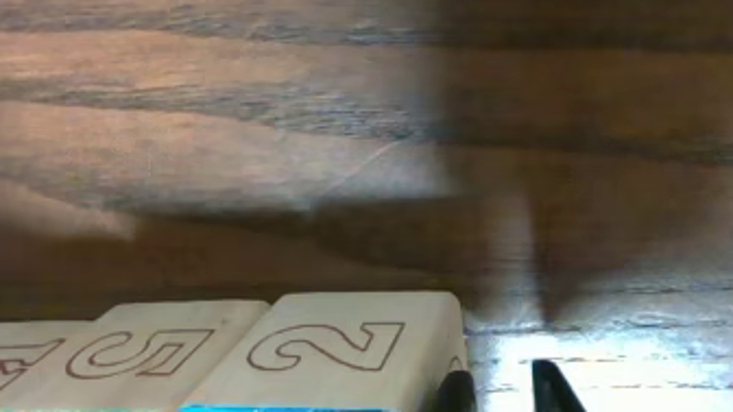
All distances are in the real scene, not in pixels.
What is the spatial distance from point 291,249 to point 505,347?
0.037 meters

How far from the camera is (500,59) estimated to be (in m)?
0.094

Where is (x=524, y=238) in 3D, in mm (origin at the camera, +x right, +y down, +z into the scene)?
(23, 5, 102)

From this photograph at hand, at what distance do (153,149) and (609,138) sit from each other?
7.0 centimetres

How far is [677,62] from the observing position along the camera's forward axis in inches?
3.42

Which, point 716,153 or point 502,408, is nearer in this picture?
point 716,153

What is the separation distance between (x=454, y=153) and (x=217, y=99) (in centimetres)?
3.7

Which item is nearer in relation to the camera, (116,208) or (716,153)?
(716,153)

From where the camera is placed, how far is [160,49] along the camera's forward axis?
0.110 metres

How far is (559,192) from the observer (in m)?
0.098

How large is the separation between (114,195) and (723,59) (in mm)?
95

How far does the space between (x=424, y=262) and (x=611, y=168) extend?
3.2cm

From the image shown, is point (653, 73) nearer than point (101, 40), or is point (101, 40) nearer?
point (653, 73)

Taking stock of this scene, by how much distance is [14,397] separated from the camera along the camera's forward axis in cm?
10.5

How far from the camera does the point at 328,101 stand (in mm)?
105

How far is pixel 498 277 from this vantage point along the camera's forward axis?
0.105 meters

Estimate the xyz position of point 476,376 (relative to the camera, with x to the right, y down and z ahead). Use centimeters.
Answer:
(1.8, 2.7, 11.2)

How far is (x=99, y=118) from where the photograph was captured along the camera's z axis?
4.65 inches

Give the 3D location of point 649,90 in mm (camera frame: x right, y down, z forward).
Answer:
(38, -15, 89)

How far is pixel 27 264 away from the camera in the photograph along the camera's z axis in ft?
0.436

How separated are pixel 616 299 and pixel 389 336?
3.3 centimetres
